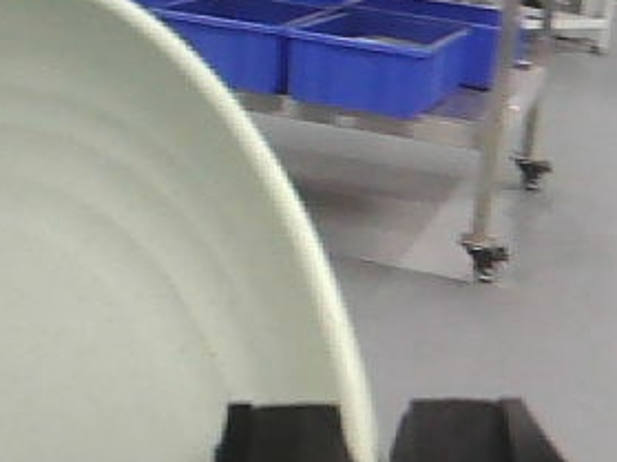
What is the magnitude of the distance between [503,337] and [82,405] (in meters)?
2.23

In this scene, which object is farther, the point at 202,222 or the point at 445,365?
the point at 445,365

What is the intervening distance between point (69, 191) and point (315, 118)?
2.31 m

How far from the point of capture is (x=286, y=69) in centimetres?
247.3

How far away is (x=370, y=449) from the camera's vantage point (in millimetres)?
110

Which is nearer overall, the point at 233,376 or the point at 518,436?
the point at 518,436

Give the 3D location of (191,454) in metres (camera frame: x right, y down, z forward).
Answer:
(-0.017, 0.032, 0.159)

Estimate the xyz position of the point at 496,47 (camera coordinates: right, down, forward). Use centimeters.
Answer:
(45.2, -44.3, 259.4)

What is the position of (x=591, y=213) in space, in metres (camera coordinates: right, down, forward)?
(0.782, -0.048, 2.985)

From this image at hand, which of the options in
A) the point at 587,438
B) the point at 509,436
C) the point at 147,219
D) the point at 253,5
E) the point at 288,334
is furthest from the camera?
the point at 253,5

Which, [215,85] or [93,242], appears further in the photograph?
[93,242]

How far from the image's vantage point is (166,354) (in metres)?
0.16

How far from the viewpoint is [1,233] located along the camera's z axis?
0.18m

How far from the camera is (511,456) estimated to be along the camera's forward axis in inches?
3.96

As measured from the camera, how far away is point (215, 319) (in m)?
0.16

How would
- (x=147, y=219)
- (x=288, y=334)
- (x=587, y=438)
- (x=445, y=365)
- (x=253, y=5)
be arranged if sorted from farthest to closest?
(x=253, y=5) > (x=445, y=365) > (x=587, y=438) > (x=147, y=219) > (x=288, y=334)

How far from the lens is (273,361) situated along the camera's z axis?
0.15m

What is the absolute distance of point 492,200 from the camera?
2.47 metres

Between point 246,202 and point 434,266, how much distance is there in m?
2.52

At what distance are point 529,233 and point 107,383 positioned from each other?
274.4cm

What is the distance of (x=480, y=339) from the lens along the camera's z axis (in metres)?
2.33
